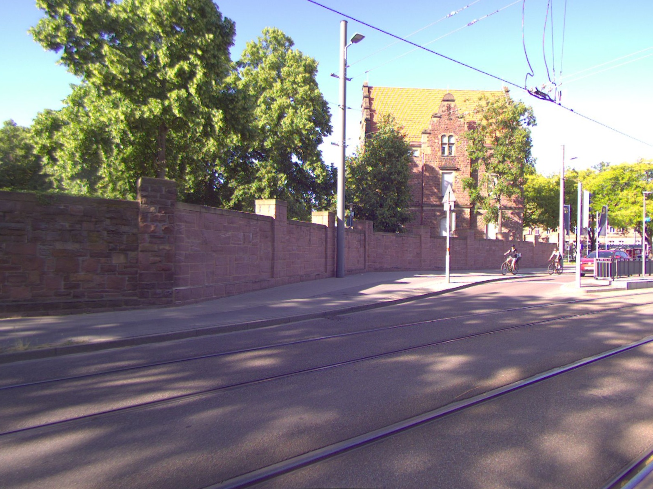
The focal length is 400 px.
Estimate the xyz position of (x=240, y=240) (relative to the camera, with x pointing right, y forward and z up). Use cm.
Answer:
(-245, 1160, 11)

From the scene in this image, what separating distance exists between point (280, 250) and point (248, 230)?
175 cm

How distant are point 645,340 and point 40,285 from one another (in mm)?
11154

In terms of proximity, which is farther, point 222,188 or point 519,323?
point 222,188

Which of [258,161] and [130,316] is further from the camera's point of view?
[258,161]

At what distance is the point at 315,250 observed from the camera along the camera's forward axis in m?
16.0

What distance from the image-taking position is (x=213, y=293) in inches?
409

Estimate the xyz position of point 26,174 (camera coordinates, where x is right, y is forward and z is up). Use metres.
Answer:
(-45.33, 63.09, 10.16)

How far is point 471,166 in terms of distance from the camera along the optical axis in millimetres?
39807

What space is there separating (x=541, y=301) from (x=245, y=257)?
8757mm

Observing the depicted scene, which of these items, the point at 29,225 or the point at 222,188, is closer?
the point at 29,225

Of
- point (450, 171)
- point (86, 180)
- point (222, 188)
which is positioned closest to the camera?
point (86, 180)

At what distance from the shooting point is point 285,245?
45.6 ft

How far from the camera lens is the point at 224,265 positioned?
10955 millimetres

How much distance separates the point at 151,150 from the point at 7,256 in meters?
14.2

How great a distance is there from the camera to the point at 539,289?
14.2 meters

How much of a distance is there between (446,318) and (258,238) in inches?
246

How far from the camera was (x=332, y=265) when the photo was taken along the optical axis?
17488 mm

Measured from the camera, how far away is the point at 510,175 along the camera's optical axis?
35.8 meters

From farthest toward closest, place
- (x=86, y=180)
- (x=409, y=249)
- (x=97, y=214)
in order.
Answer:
(x=409, y=249)
(x=86, y=180)
(x=97, y=214)

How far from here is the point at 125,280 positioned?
892 centimetres

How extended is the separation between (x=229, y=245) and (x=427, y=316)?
222 inches

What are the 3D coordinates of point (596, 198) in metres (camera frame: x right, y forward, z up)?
(34.74, 50.32, 5.76)
